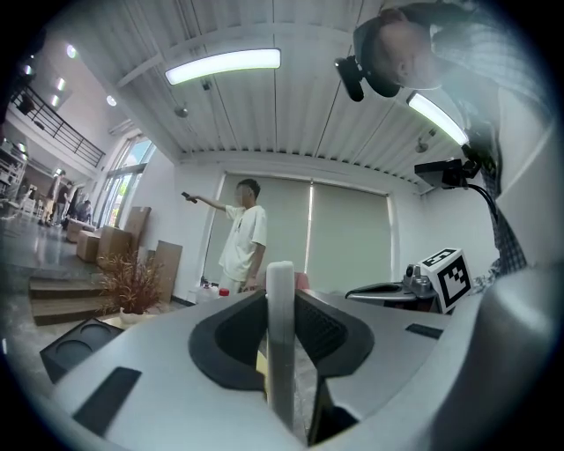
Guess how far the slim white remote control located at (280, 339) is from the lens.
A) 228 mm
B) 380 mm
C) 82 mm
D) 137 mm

C

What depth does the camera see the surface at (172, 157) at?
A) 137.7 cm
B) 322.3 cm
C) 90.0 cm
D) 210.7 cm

D

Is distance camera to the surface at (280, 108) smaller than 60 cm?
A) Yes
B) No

B

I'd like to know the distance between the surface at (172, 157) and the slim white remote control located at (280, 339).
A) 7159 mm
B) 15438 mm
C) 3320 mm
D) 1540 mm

C

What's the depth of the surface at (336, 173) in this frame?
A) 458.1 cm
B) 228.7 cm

B

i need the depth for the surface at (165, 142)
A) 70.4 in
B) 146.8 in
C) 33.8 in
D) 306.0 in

A

